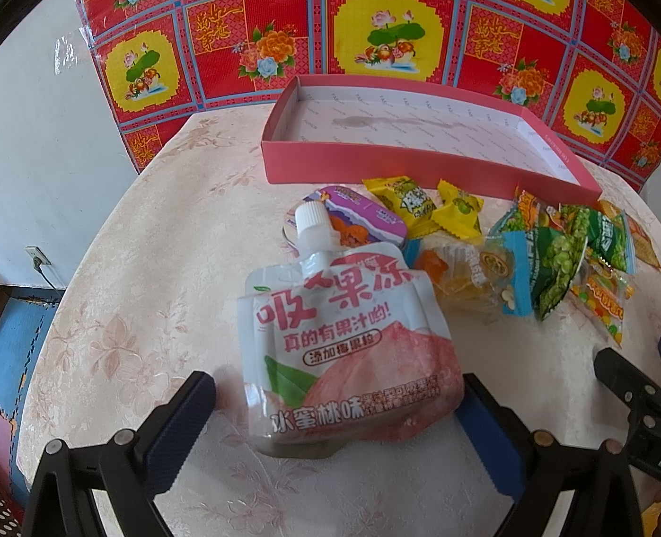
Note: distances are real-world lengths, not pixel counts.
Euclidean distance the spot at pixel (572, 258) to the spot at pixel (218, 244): 19.7cm
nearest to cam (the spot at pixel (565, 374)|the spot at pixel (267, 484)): the spot at pixel (267, 484)
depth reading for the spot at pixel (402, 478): 8.5cm
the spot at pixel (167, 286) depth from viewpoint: 13.6cm
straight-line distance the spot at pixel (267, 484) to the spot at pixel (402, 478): 5.1cm
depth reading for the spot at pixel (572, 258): 11.5cm
